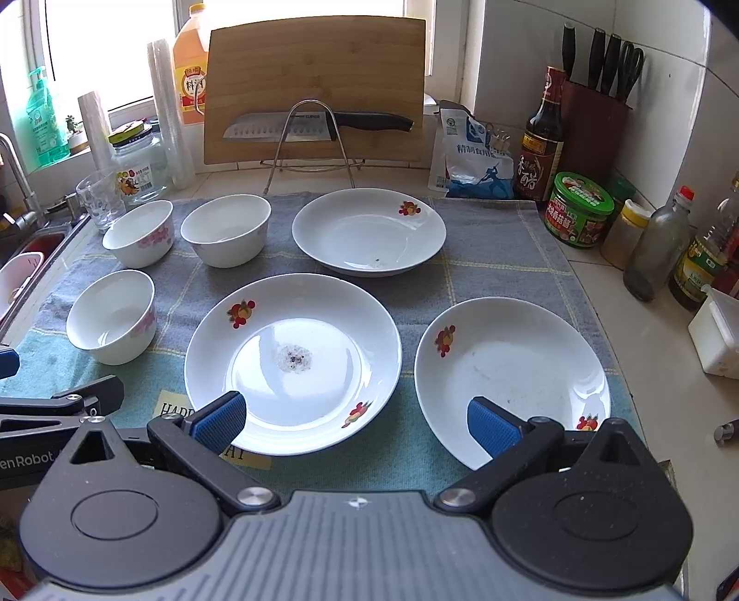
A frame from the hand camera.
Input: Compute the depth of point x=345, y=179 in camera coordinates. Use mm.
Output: About 559 mm.
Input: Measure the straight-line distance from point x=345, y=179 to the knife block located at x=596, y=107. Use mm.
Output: Around 452 mm.
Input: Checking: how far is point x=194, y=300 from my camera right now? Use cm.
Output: I'd say 36 cm.
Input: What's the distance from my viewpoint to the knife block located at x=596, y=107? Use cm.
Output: Around 37 cm.
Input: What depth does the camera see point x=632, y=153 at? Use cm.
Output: It's roughly 39 cm from the lens.
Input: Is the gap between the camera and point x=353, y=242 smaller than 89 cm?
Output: Yes.
